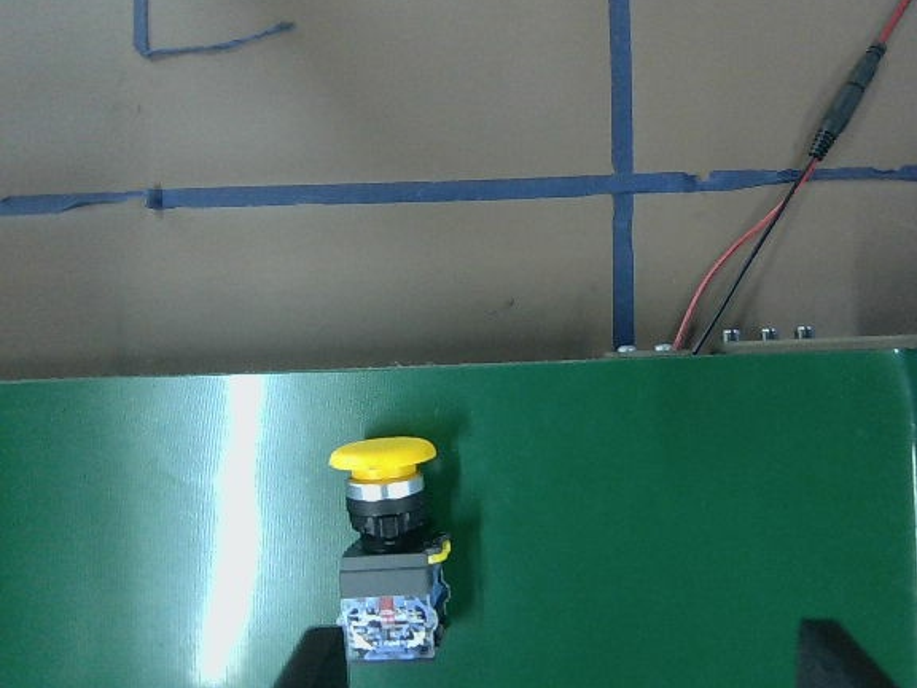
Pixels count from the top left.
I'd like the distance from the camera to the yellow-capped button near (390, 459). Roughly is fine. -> 11 in, roughly.
